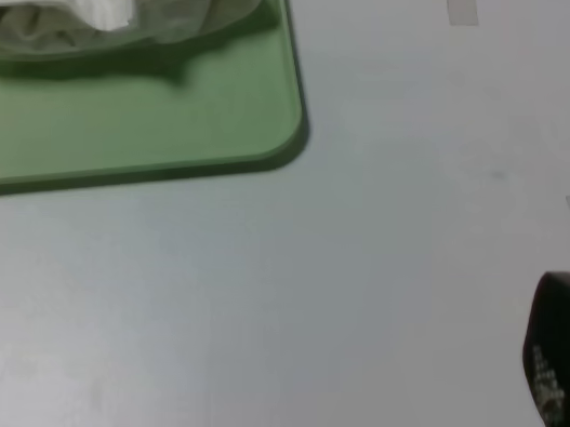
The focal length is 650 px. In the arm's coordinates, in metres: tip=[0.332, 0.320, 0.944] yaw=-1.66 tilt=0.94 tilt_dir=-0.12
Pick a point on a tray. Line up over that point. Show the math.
Tray: at (94, 131)
Going straight down, the gripper lands: below the picture
Error right in the picture ≈ -0.078 m
Error up in the picture ≈ 0.199 m
Picture right, in the arm's axes = (cos(yaw), sin(yaw)) = (cos(-1.66), sin(-1.66)) = (-0.089, -0.996)
Picture up, in the arm's axes = (-sin(yaw), cos(yaw)) = (0.996, -0.089)
Move = error right × picture right + error up × picture up = -0.078 × (-0.089, -0.996) + 0.199 × (0.996, -0.089) = (0.205, 0.060) m
New position = tip + move = (0.332, 0.320) + (0.205, 0.060) = (0.537, 0.380) m
Length of the move = √(0.205² + 0.060²) = 0.214 m
Already lined up (within 0.02 m)? 0.214 ≥ 0.02, so no
